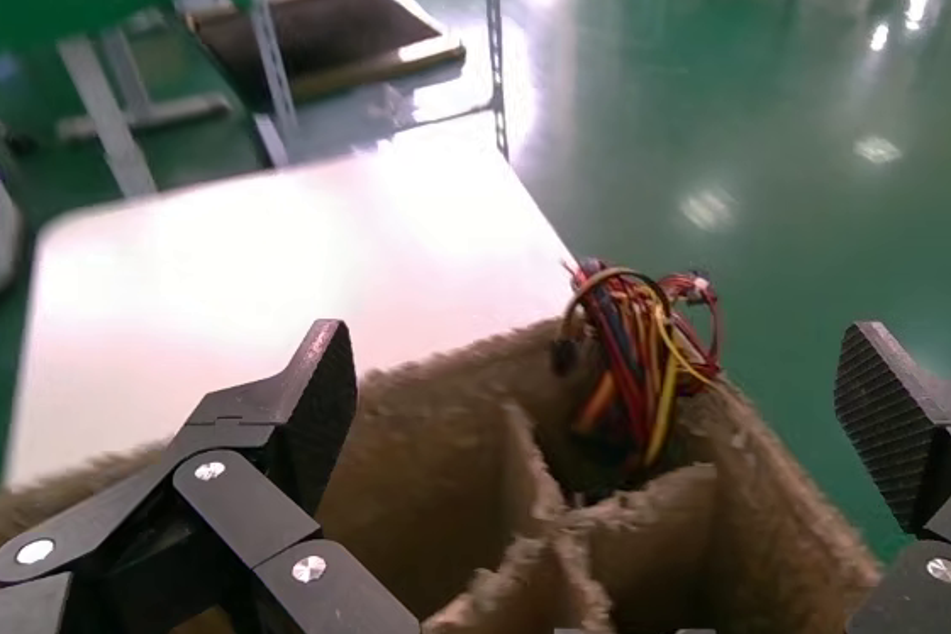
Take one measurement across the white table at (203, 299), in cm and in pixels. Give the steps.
True size ≈ 59.6 cm
Opposite edges: (21, 357), (531, 197)
Size in pixels = √((531 - 21)² + (357 - 197)²) = 535 px
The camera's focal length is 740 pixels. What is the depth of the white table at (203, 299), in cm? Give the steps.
Distance from the camera = focal length · true size / size in pixels = 740 · 59.6 / 535 = 82.4 cm
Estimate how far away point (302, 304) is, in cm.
82.1
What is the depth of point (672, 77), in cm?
261.8
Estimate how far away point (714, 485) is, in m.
0.373
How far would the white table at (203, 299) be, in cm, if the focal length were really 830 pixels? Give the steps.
Distance from the camera = focal length · true size / size in pixels = 830 · 59.6 / 535 = 92.5 cm
